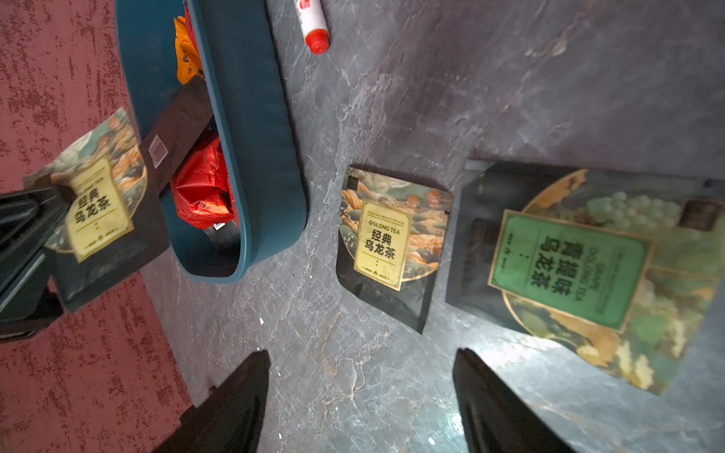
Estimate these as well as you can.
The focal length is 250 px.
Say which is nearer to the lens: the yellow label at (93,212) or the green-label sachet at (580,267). The green-label sachet, by the look of it.
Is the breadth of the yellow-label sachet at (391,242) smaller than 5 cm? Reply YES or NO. YES
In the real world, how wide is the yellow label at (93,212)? Somewhere near 3.2 cm.
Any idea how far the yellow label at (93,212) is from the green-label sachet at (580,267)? The distance is about 25.2 cm.
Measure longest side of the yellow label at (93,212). I'd say 4.6 cm.
